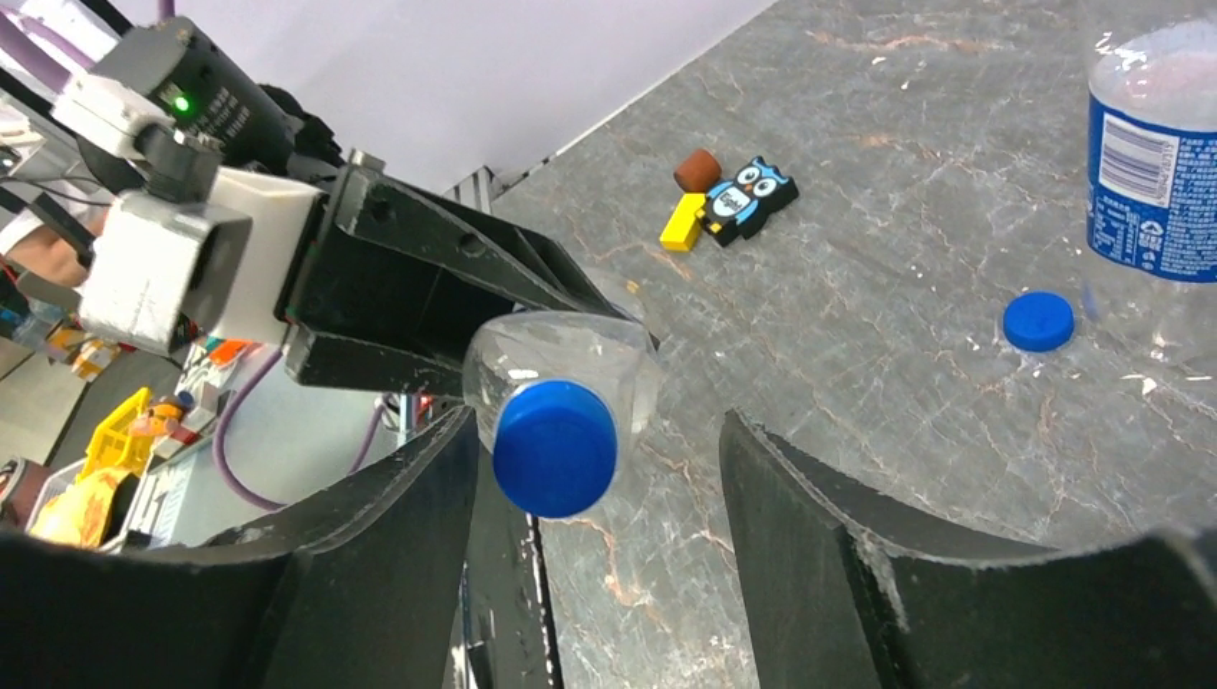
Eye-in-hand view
The breadth of the blue cap at pixel (556, 438) is about 2.8 cm.
The z-distance from the camera to the bottle at pixel (556, 391) is 14.7 cm.
The camera is separated from the blue cap at pixel (556, 438) by 14.2 cm.
From the viewpoint of this photo, the blue label at pixel (1151, 211) is 22.1 cm away.
The yellow block at pixel (682, 230) sits 49.0 cm from the camera.
